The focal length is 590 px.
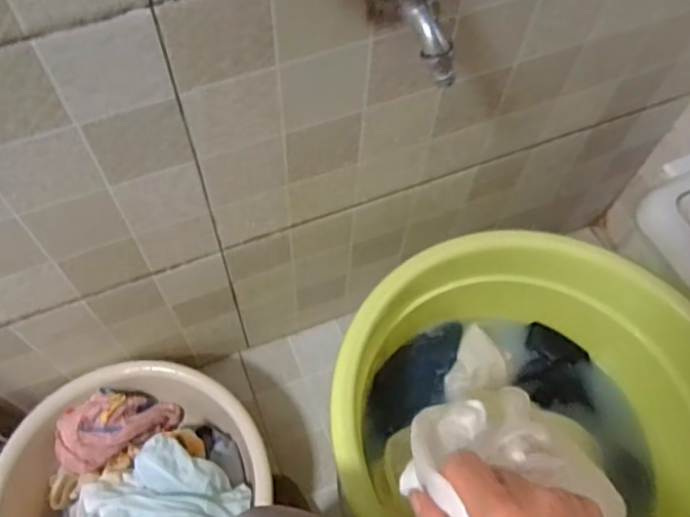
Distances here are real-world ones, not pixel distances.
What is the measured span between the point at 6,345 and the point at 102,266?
0.16 meters

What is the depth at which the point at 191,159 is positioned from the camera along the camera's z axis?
1.558 feet

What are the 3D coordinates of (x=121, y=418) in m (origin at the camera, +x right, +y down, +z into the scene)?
(-0.279, 0.199, 0.713)

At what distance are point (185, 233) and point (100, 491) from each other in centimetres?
31.5

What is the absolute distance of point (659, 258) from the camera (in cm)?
60.3

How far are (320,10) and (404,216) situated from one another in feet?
1.10

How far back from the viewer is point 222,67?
1.351 feet

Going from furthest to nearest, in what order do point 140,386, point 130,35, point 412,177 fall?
1. point 140,386
2. point 412,177
3. point 130,35

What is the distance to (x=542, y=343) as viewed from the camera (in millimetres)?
696

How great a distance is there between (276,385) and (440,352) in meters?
0.27

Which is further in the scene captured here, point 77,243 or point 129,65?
point 77,243

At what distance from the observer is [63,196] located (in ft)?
1.48

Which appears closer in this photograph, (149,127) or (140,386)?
(149,127)

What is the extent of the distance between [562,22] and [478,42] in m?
0.09

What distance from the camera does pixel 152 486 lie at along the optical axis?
644mm

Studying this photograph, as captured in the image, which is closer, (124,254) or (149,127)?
(149,127)

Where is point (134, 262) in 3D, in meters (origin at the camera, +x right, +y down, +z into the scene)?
(-0.207, 0.004, 0.563)

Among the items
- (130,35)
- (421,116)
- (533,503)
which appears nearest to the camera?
(533,503)

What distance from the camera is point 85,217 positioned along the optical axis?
483 millimetres

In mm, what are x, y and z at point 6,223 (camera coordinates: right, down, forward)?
(-271, -28, 450)

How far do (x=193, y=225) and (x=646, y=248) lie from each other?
0.45 meters

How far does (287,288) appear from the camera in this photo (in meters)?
0.74

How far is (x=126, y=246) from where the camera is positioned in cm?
53.8
